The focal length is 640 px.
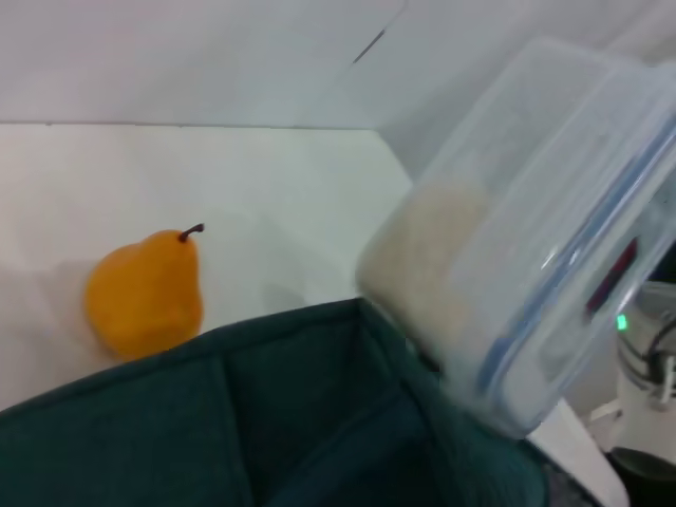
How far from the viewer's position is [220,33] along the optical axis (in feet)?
1.588

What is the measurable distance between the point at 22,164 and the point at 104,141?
77mm

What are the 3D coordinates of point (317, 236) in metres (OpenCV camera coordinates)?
(-0.014, -0.021, 0.634)

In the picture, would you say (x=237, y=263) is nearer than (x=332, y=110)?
Yes

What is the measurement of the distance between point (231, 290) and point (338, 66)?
26.7 centimetres

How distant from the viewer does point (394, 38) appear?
654mm

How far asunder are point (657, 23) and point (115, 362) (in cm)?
119.8

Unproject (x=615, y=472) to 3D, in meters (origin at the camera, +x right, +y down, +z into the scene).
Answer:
(0.347, 0.265, 0.795)

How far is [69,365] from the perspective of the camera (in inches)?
14.92

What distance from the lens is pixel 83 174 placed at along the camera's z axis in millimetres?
467

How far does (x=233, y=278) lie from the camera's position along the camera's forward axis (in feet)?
1.697

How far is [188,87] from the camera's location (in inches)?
20.73

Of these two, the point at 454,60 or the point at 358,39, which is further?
the point at 454,60

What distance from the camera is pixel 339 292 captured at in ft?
1.995

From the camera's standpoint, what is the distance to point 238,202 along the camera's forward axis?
1.883 feet

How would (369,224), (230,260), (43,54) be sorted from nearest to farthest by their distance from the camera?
1. (43,54)
2. (230,260)
3. (369,224)

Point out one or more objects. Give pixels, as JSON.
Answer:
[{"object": "pear", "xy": [144, 297]}]
